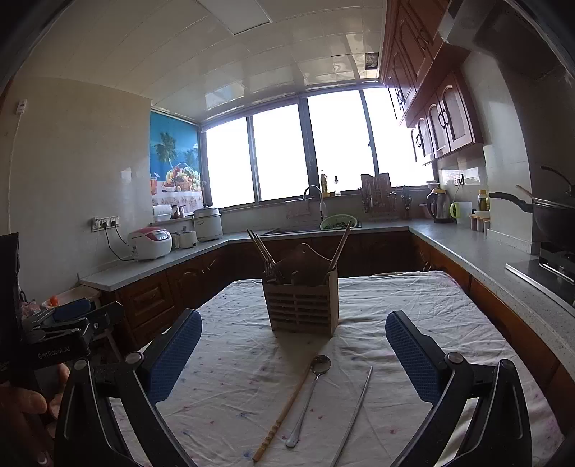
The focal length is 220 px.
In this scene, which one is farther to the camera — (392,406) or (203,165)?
(203,165)

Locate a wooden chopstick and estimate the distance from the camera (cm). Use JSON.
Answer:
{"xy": [287, 409], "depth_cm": 25.0}

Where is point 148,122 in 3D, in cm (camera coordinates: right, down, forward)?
(-131.9, -114.5, 147.9)

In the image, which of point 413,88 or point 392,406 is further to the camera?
point 413,88

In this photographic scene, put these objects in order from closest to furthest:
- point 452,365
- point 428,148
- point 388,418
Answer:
point 452,365
point 388,418
point 428,148

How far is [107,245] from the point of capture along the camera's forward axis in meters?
1.18

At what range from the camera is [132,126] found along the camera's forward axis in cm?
131.5

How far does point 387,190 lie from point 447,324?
160.5 cm

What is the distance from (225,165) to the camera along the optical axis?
8.192 feet

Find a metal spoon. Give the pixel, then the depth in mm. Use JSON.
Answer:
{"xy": [309, 395], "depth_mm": 273}

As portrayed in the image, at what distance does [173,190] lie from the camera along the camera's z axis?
2.04 metres

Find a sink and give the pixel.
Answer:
[294,229]

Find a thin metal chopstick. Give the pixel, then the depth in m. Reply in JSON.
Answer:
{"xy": [354, 417], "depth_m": 0.217}

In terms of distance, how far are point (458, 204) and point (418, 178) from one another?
94.7 centimetres

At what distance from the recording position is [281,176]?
7.709 ft

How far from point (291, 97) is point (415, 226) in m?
1.90

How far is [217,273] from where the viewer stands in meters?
1.65

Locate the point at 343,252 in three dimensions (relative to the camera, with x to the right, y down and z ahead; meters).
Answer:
(0.365, 0.038, 1.549)

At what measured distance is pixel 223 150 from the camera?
246.3cm

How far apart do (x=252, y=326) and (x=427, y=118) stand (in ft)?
5.57

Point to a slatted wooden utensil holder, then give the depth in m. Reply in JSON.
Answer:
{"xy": [301, 304], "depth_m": 0.435}

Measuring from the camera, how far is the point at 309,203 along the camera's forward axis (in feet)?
6.87
